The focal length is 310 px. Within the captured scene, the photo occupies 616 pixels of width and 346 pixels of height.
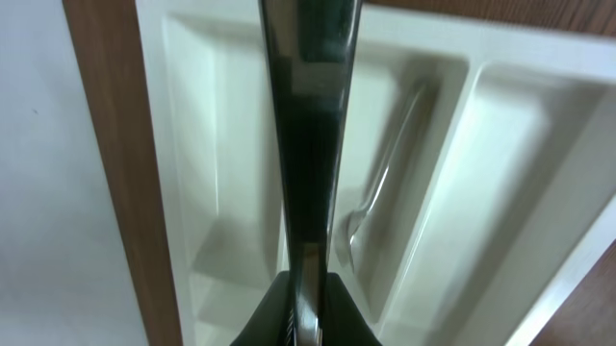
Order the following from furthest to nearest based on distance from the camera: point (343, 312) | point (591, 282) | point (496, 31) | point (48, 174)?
point (48, 174)
point (591, 282)
point (496, 31)
point (343, 312)

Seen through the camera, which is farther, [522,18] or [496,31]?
[522,18]

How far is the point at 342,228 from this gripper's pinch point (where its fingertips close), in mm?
212

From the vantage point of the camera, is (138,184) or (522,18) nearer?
(522,18)

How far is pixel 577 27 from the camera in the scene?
0.194 metres

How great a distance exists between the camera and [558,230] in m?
0.217

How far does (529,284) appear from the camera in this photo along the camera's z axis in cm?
23.7

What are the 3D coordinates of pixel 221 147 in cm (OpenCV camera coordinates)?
(-8.1, -2.4, 30.2)

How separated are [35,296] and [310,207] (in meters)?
0.414

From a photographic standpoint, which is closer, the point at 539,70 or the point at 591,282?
the point at 539,70

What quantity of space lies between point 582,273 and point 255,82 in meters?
0.277

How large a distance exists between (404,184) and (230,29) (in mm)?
182

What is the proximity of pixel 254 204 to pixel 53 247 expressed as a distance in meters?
0.231

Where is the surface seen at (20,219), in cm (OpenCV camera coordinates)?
(-27.7, 4.7, 30.1)

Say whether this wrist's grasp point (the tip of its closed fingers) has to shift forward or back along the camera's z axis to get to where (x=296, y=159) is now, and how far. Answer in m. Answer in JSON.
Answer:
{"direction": "back", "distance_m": 0.030}

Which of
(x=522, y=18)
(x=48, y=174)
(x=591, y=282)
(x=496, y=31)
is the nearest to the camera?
(x=496, y=31)

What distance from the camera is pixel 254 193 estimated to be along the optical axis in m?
0.315

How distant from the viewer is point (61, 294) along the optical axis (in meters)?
0.362

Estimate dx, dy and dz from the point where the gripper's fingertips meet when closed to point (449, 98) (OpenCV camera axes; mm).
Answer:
(92, -82, 103)

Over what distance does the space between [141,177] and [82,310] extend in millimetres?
205

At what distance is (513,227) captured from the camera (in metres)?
0.255

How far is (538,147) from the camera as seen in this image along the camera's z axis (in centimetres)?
22.7

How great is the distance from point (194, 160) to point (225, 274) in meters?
0.125

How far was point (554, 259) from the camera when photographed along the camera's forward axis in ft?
0.715

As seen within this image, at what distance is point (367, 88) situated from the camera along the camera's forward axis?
0.792ft

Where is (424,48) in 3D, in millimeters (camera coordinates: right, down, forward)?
(69, -71, 179)

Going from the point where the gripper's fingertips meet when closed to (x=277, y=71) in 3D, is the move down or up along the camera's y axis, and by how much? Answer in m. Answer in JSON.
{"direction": "up", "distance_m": 0.054}
